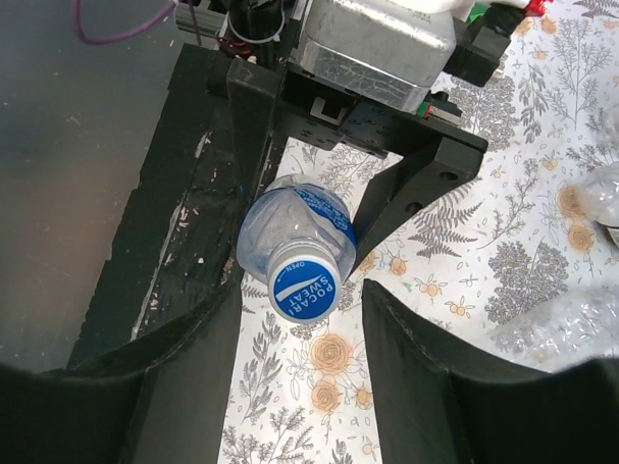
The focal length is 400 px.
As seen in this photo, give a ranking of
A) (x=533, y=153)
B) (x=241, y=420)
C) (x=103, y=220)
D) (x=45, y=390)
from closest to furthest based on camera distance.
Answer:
(x=45, y=390) → (x=241, y=420) → (x=103, y=220) → (x=533, y=153)

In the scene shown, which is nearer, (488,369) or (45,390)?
(45,390)

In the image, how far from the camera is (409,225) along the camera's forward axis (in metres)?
0.442

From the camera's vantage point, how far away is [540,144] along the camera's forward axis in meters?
0.473

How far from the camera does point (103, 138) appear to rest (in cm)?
44.4

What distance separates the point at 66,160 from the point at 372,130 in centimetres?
38.5

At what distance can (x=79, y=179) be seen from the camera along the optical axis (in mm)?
432

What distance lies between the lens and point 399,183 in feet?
0.671

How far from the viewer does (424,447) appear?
0.230 ft

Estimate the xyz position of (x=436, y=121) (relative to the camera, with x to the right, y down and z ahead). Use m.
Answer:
(0.054, -0.046, 0.169)

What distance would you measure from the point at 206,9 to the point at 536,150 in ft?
1.411

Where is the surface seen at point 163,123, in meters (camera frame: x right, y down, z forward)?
(-0.165, -0.122, 0.452)

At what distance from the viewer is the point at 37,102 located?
1.473 ft

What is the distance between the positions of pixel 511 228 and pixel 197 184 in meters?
0.352

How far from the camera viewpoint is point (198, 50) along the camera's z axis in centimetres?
47.4

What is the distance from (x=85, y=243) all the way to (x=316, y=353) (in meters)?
0.269

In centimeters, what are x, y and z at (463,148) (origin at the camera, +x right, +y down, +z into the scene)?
(6.6, -3.6, 17.2)

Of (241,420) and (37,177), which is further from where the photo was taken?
(37,177)

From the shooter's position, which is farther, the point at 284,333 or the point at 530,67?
the point at 530,67

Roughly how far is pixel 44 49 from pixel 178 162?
0.709ft

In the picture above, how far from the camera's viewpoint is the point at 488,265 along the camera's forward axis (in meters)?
0.436

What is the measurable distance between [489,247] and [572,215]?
4.24 inches

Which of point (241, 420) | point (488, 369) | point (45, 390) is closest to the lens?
point (45, 390)
